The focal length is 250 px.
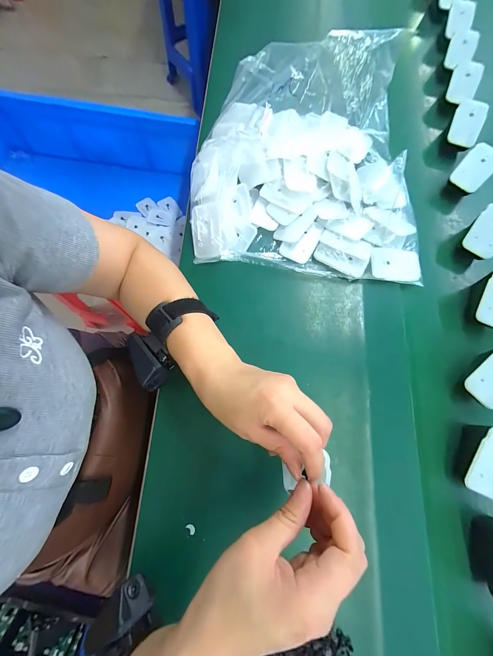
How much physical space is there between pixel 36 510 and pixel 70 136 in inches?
30.57

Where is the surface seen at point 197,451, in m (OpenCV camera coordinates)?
(-0.056, 0.146, 0.294)

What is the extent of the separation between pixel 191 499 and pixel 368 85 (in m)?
0.525

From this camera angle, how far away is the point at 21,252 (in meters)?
0.186

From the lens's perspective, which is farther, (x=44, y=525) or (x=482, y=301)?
(x=482, y=301)

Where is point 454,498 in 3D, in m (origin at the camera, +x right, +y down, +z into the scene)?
(0.231, 0.189, 0.270)

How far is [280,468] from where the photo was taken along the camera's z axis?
0.288 meters

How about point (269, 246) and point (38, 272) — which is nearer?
point (38, 272)

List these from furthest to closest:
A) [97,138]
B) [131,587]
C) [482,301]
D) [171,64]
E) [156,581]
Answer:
[171,64] → [97,138] → [482,301] → [156,581] → [131,587]

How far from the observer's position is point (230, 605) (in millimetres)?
147

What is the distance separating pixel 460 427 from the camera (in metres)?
0.282

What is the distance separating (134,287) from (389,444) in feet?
1.204

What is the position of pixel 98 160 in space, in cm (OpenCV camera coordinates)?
(-37.9, -43.3, 66.4)

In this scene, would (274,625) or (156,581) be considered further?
(156,581)

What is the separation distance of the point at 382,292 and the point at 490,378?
0.484 feet

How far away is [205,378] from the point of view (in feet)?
0.718

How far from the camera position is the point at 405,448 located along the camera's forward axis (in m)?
0.303

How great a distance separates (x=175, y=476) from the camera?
0.920 feet

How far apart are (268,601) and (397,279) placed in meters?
0.337

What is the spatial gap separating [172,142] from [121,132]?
0.390ft

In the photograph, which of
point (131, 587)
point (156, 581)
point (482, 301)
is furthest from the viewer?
point (482, 301)

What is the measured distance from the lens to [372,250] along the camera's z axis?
324 mm

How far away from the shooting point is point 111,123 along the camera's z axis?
586mm
